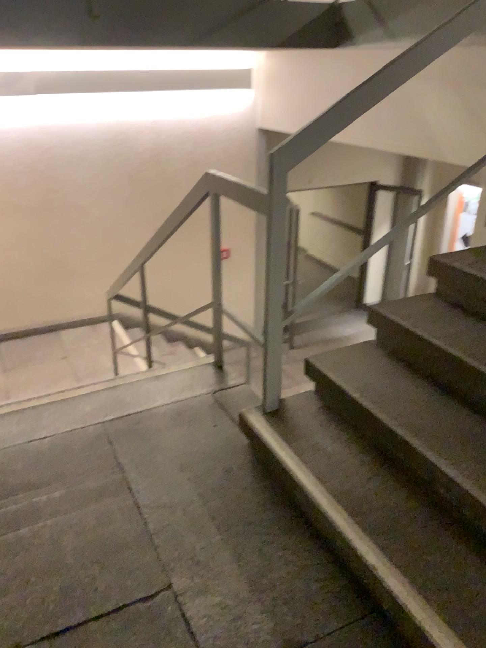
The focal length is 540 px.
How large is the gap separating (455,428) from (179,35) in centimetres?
358

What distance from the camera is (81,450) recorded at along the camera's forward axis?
6.84 feet

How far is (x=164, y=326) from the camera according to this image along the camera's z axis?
126 inches

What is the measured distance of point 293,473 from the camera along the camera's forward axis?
1717 mm

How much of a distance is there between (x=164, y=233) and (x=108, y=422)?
1.03 metres

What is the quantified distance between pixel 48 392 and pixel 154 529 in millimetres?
965

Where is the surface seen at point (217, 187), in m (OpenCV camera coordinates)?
(-0.10, -0.51, 2.12)

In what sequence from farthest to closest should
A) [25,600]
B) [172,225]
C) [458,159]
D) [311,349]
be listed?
[458,159] → [172,225] → [311,349] → [25,600]

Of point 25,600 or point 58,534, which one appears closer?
point 25,600

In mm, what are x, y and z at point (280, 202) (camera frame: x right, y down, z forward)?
(123, -360, 1707)

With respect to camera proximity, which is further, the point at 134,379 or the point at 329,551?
the point at 134,379

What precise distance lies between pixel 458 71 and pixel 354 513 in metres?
3.75

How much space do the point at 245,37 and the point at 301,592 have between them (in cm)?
395

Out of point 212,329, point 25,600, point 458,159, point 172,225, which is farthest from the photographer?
point 458,159

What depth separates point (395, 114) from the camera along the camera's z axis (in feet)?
15.1

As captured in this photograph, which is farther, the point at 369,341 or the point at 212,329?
the point at 212,329

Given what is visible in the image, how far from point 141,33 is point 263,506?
3.50 metres

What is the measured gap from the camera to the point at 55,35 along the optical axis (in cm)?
389

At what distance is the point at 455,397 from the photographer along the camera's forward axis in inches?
70.9

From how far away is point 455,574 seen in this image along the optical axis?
1.38 m

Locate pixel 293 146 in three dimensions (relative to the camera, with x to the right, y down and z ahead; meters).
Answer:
(0.16, -0.52, 1.64)

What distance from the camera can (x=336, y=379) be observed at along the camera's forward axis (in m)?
1.95

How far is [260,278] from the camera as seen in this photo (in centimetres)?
182
